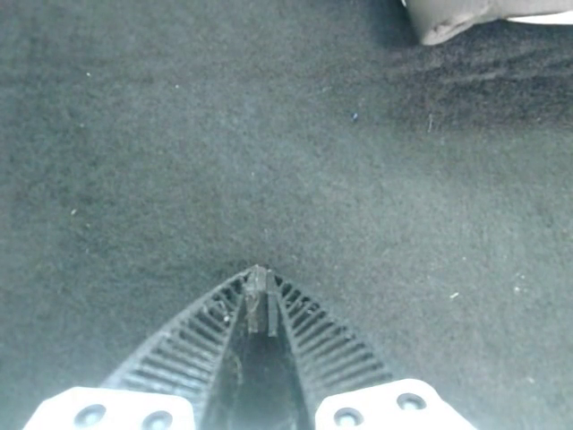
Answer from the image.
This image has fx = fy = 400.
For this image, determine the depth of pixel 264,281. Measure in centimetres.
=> 12 centimetres
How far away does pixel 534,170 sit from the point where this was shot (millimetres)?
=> 143 millimetres
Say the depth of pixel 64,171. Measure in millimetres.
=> 141 millimetres
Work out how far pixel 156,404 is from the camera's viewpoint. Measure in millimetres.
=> 73 millimetres
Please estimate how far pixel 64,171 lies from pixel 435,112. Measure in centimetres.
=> 13 centimetres
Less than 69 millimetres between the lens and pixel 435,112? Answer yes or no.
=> no
